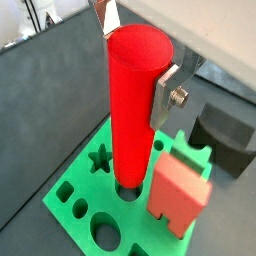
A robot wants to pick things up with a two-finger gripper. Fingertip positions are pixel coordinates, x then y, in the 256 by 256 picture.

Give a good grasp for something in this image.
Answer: [[146, 168], [210, 217]]

